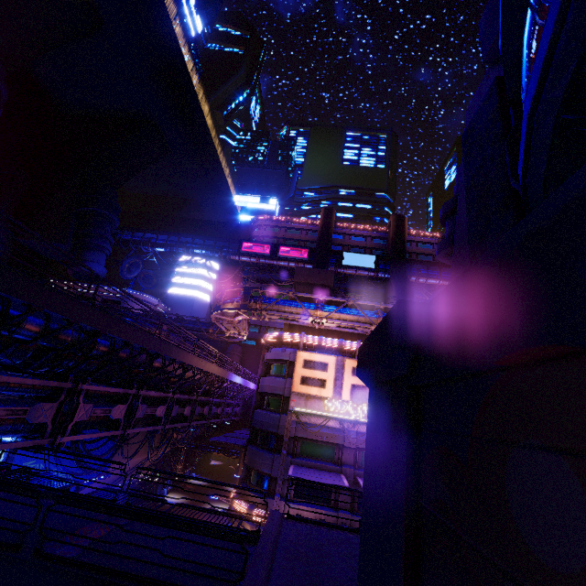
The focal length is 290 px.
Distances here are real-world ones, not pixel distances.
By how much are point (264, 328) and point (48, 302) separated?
51892mm

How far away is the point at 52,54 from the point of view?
51969mm

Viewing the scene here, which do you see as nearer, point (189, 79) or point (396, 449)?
point (396, 449)

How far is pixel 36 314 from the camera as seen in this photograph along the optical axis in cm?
1061

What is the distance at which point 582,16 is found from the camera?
5.22 ft

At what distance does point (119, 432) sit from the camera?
53.4 ft

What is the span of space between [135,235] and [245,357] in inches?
1490

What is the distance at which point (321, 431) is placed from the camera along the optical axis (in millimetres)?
24188

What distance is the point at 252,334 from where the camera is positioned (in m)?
59.6

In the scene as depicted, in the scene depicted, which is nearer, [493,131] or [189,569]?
[493,131]

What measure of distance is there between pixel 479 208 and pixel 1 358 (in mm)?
14747

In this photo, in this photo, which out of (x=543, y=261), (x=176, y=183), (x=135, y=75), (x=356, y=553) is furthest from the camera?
(x=176, y=183)

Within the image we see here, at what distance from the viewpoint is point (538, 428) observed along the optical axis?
200 cm

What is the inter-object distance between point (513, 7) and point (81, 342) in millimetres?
14200

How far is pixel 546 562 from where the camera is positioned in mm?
1805

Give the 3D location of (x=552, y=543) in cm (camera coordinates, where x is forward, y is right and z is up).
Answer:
(178, 158, -152)

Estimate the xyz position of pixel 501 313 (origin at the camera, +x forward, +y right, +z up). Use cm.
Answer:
(233, 166, -16)

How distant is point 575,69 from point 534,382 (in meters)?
2.06

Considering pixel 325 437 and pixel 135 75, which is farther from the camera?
pixel 135 75

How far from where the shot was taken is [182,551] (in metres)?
8.36

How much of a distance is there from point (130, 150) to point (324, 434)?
223ft

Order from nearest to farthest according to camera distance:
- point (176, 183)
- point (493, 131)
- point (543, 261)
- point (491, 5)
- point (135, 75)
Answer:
point (543, 261)
point (493, 131)
point (491, 5)
point (135, 75)
point (176, 183)

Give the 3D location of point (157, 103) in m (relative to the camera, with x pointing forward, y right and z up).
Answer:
(58.22, -27.02, 37.57)
